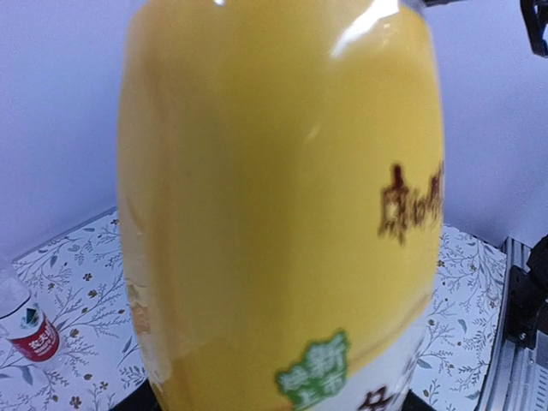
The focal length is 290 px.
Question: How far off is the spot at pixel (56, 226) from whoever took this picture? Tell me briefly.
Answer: Around 484 mm.

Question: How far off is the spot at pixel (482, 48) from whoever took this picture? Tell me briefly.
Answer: Around 427 mm.

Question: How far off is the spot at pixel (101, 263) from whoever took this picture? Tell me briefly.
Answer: Around 433 mm.

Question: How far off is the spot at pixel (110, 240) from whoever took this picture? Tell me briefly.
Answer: Around 481 mm.

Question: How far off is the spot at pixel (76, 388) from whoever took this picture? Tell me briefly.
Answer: Around 255 mm.

